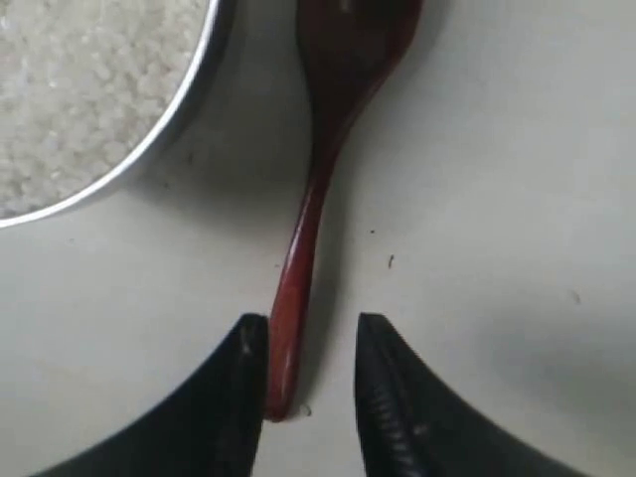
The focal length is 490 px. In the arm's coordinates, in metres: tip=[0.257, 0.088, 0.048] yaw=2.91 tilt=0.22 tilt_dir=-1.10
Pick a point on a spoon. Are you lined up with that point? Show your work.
Spoon: pixel (352, 40)
Where the gripper would land: (337, 273)
Gap right in the picture ~ 0.004 m
Gap up in the picture ~ 0.080 m
Picture right, in the arm's axes = (cos(yaw), sin(yaw)) = (cos(2.91), sin(2.91)) = (-0.973, 0.230)
Picture up, in the arm's axes = (-sin(yaw), cos(yaw)) = (-0.230, -0.973)
Move = gap right * picture right + gap up * picture up = 0.004 * (-0.973, 0.230) + 0.080 * (-0.230, -0.973) = (-0.022, -0.077) m
Goal = tip + move = (0.257, 0.088) + (-0.022, -0.077) = (0.235, 0.011) m
Distance to move = sqrt((-0.022)**2 + (-0.077)**2) = 0.080 m
Lined up (within 0.02 m)? 0.080 >= 0.02, so no
